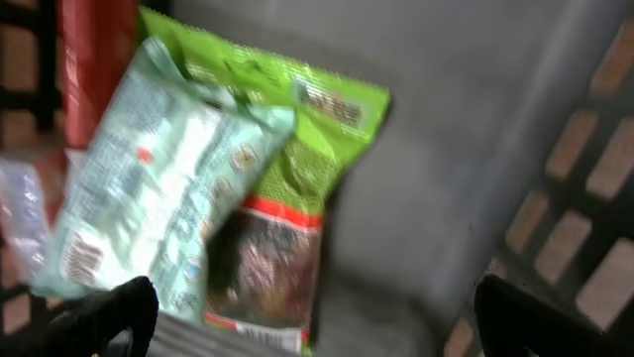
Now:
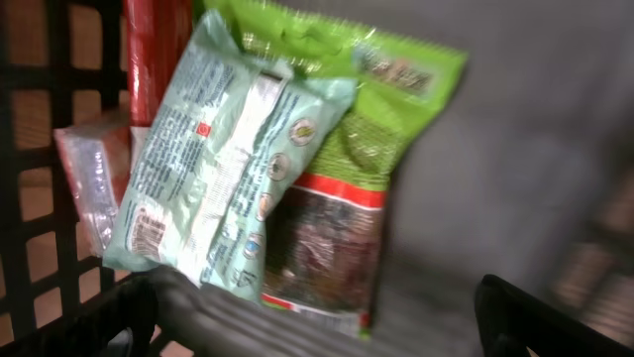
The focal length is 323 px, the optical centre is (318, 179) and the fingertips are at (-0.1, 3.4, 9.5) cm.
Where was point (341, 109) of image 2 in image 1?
[281, 137]
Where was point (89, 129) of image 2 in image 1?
[19, 152]
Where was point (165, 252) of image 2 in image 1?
[102, 278]
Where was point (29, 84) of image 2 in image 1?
out of view
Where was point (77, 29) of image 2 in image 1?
[9, 49]
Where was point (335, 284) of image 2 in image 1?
[277, 302]
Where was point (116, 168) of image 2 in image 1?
[48, 192]
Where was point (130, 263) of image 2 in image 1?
[63, 290]
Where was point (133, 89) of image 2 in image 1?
[69, 112]
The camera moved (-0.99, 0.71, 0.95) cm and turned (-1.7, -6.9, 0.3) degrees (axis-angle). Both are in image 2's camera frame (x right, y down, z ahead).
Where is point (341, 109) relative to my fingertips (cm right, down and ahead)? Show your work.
Same point in image 1: (281, 137)
Lens distortion: small
Without the rotation = (281, 137) rotated by (1.7, 6.9, -0.3) degrees = (320, 128)
Disparity in x = 320 - 341 = -21 px
Pixels from centre = 320 - 318 = 2 px
Depth = (focal length * move right - pixels from centre * move ahead) / disparity = (323 * (-0.99) - 2 * 0.95) / (-21) = (-319.77 - 1.9) / (-21) = -321.67 / (-21) = 15.3 cm
Right of the camera = (x - centre x) * depth / focal length = (341 - 318) * 15.3 / 323 = 1.1 cm
Down from the camera = (y - centre y) * depth / focal length = (109 - 179) * 15.3 / 323 = -3.3 cm
Offset = (right, down, depth) - fingertips = (1.1, -3.3, 15.3) - (-0.1, 3.4, 9.5) = (1.2, -6.7, 5.8) cm
If I closed now, would that point be between the fingertips? no
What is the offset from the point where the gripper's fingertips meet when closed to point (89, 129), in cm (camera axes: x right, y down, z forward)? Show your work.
Same point in image 1: (19, 152)
Lens distortion: small
Without the rotation = (19, 152) rotated by (1.7, 6.9, -0.3) degrees = (83, 147)
Disparity in y = 147 - 129 = 18 px
Pixels from centre = 147 - 179 = -32 px
Depth = (focal length * move down - pixels from centre * move ahead) / disparity = (323 * 0.71 - (-32) * 0.95) / 18 = (229.33 - (-30.4)) / 18 = 259.73 / 18 = 14.4 cm
Right of the camera = (x - centre x) * depth / focal length = (89 - 318) * 14.4 / 323 = -10.2 cm
Down from the camera = (y - centre y) * depth / focal length = (129 - 179) * 14.4 / 323 = -2.2 cm
Offset = (right, down, depth) - fingertips = (-10.2, -2.2, 14.4) - (-0.1, 3.4, 9.5) = (-10.1, -5.6, 4.9) cm
If I closed now, would that point be between the fingertips? no
